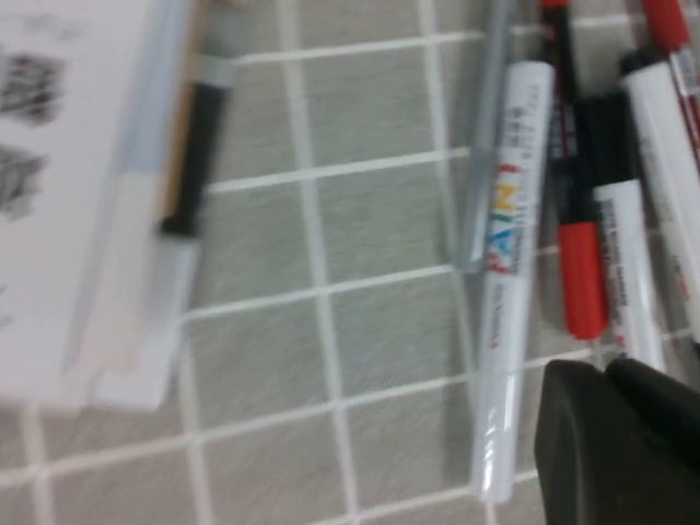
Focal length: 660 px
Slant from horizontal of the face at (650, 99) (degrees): 19
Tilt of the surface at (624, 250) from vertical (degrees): 61
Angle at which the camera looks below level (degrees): 80
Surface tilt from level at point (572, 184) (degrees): 12
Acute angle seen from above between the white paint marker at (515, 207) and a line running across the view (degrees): 84
